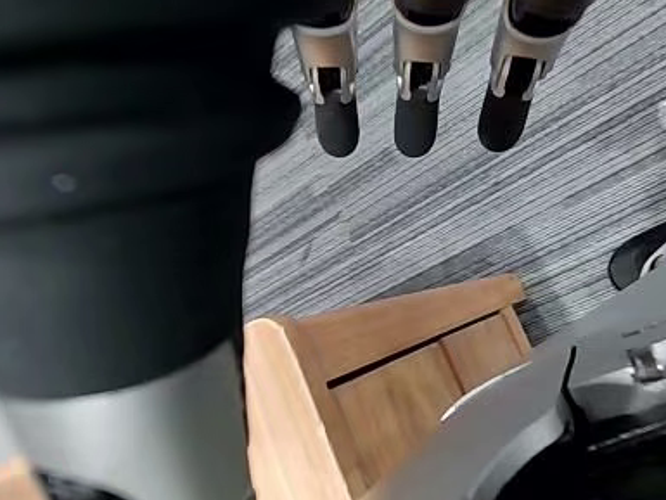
- the surface at (590,83) depth estimate (centimeters): 58.5
- 3D distance between the surface at (528,30) and the surface at (357,497) (centimeters): 22.8
- camera proximity the surface at (528,30) vs the surface at (580,109): surface at (528,30)
- 3D distance between the surface at (310,215) and the surface at (336,372) (centimeters): 52.9
- the surface at (516,198) or the surface at (336,372) nearer camera: surface at (336,372)
- the surface at (357,497) depth value (centimeters): 26.2
